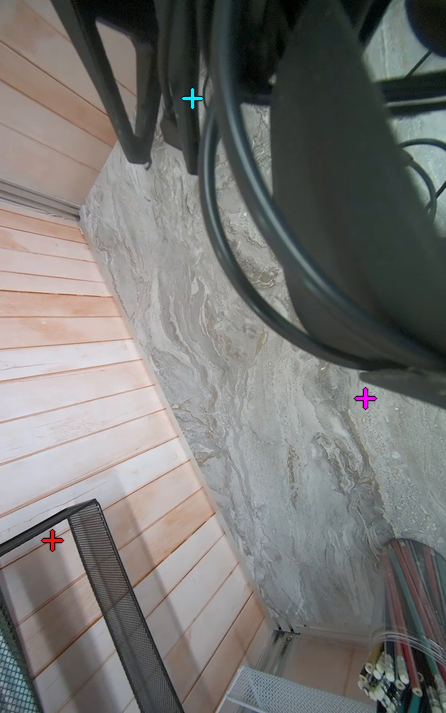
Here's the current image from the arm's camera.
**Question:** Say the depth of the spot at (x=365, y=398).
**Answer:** The depth is 38.1 centimeters.

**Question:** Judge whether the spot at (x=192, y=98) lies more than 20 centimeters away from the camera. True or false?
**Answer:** false

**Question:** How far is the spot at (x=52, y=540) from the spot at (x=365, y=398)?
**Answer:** approx 51.6 centimeters

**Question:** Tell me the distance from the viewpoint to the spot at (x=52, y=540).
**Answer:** That's 40.3 centimeters.

